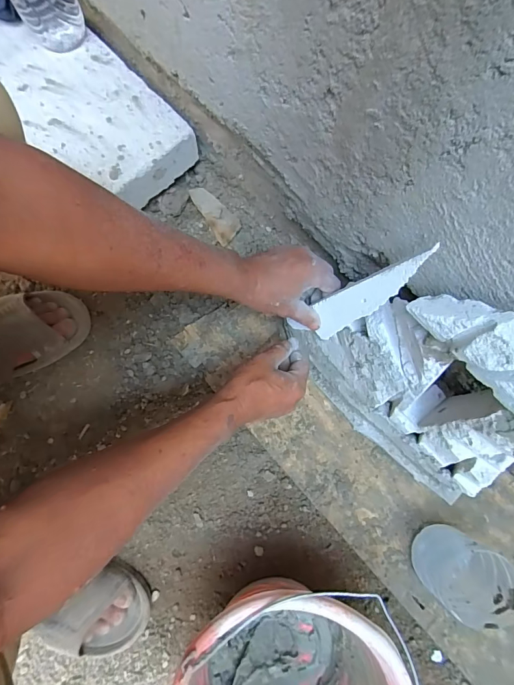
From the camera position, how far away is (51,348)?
0.532 m

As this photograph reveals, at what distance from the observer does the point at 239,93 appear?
0.406 metres

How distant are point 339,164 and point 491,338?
21.3cm

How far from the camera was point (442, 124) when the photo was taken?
254 millimetres

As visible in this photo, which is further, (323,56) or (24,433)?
(24,433)

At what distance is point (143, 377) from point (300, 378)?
253mm

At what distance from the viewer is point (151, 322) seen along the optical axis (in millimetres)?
575

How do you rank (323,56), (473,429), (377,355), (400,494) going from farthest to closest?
(400,494), (377,355), (473,429), (323,56)

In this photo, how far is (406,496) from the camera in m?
0.530

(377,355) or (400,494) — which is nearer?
(377,355)

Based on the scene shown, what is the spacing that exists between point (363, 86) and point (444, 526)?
52.5 centimetres

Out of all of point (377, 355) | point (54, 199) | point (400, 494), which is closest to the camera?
point (54, 199)

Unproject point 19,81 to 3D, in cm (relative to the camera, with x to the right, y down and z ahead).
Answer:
(-36.2, -39.8, 56.3)

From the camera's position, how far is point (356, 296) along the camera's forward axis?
1.299 ft

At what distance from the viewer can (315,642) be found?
1.655ft

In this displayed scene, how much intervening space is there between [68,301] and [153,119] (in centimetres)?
30.6

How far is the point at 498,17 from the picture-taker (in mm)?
191

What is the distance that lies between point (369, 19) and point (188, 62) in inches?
11.06

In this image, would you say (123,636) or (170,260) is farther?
(123,636)

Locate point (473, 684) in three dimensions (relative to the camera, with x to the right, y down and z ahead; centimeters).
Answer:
(29.0, 45.8, 49.5)

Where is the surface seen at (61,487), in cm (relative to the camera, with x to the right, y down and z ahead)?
(-15.5, 11.5, 29.2)

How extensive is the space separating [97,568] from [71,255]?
237 mm

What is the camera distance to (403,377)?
429mm
